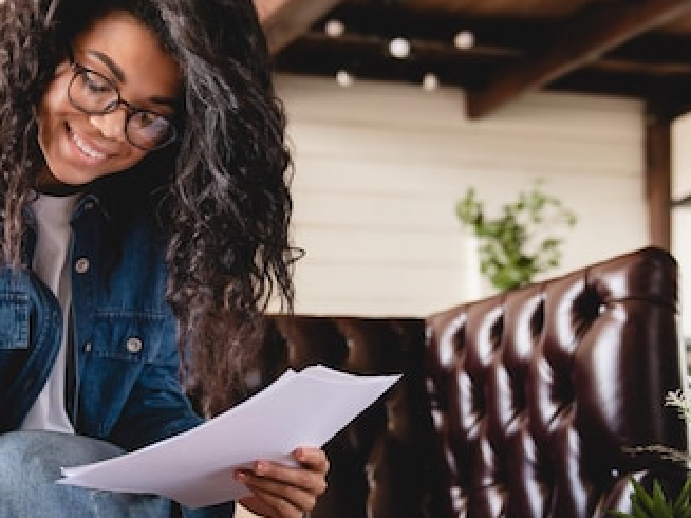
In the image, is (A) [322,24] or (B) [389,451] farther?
(A) [322,24]

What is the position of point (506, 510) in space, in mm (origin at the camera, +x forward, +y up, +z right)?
(2774, -502, 320)

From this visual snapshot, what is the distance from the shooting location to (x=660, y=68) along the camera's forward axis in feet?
18.1

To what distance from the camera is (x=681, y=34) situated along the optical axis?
210 inches

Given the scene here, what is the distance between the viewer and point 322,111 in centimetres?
525

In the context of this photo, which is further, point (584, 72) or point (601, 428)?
point (584, 72)

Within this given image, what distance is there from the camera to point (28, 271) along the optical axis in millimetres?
1600

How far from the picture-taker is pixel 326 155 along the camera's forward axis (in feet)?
17.1

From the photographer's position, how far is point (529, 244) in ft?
17.9

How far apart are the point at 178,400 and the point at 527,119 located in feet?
13.2

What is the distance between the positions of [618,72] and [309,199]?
4.79 feet

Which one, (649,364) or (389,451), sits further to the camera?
(389,451)

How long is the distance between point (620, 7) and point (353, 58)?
38.8 inches

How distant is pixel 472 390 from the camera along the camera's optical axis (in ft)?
9.59

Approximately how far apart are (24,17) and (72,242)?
279 millimetres

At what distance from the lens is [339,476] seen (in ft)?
9.51

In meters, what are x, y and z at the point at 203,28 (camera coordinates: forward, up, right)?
(1.58, 0.26, -0.16)

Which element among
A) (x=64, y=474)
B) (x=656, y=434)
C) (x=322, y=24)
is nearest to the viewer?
(x=64, y=474)

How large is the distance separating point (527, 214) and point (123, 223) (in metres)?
3.90

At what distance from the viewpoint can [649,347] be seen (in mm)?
2474

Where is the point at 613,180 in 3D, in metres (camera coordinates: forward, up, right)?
(5.71, 0.32, 1.09)

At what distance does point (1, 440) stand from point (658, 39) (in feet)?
14.3

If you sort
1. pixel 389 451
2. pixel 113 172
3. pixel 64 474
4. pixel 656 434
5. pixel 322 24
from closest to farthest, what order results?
pixel 64 474 → pixel 113 172 → pixel 656 434 → pixel 389 451 → pixel 322 24
